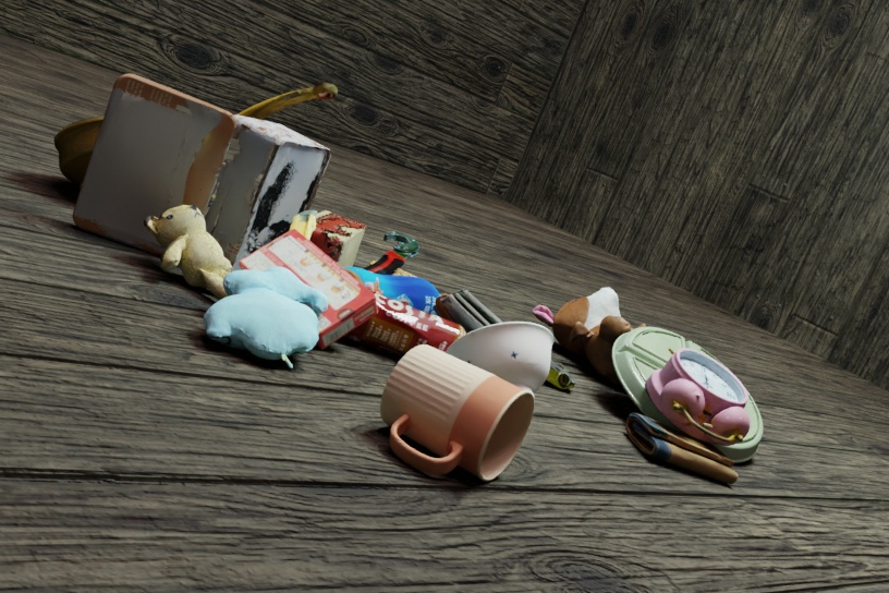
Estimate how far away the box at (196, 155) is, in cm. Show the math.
Endpoints: (55, 144), (329, 159)
True span ~ 31.1 cm
Apparent span = sqrt((329 - 55)**2 + (159 - 144)**2) = 274 px
Focal length ~ 1000 px
Distance = focal length * true span / apparent span = 1000 * 31.1 / 274 = 113.5 cm
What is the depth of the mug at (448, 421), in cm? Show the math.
Endpoints: (383, 389), (520, 448)
True span ~ 12.5 cm
Apparent span = sqrt((520 - 383)**2 + (448 - 389)**2) = 149 px
Distance = focal length * true span / apparent span = 1000 * 12.5 / 149 = 83.9 cm
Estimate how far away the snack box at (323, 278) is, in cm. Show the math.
Endpoints: (267, 243), (355, 328)
True span ~ 12.9 cm
Apparent span = sqrt((355 - 267)**2 + (328 - 243)**2) = 122 px
Distance = focal length * true span / apparent span = 1000 * 12.9 / 122 = 105.7 cm
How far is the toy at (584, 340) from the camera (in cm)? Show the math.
Endpoints: (560, 307), (617, 382)
True span ~ 13.7 cm
Apparent span = sqrt((617 - 560)**2 + (382 - 307)**2) = 94 px
Distance = focal length * true span / apparent span = 1000 * 13.7 / 94 = 145.7 cm
